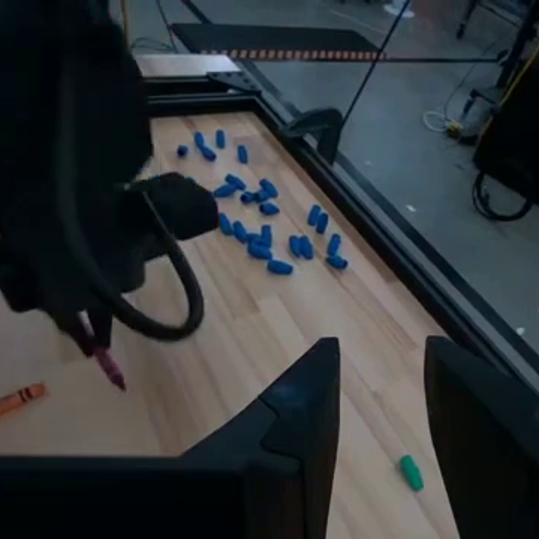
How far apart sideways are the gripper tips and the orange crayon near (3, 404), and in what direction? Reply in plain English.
The left/right displacement of the orange crayon near (3, 404) relative to the tool tip is 23.0cm left.
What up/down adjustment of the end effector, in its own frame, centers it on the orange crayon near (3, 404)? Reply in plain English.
The gripper's vertical error to the orange crayon near (3, 404), expressed in its own frame, is 13.9cm down.
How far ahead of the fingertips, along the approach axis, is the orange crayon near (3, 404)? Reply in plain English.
The gripper's remaining advance to be level with the orange crayon near (3, 404) is 17.1cm.
